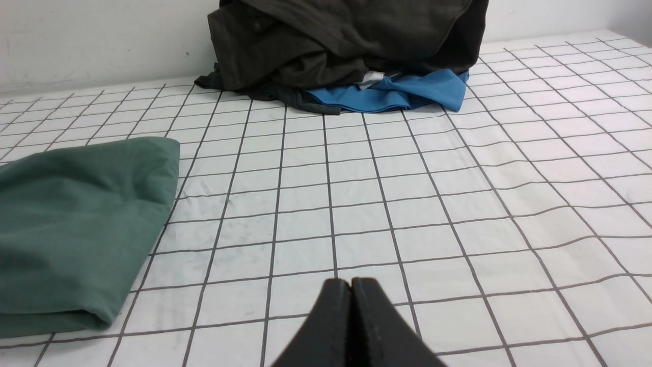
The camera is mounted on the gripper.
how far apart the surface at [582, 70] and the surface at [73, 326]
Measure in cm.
63.4 cm

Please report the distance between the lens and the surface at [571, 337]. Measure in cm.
27.4 cm

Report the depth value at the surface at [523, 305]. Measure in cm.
29.7 cm

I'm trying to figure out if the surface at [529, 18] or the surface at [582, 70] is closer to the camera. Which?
the surface at [582, 70]

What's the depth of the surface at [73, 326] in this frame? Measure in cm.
30.8 cm

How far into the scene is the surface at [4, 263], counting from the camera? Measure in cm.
31.1 cm

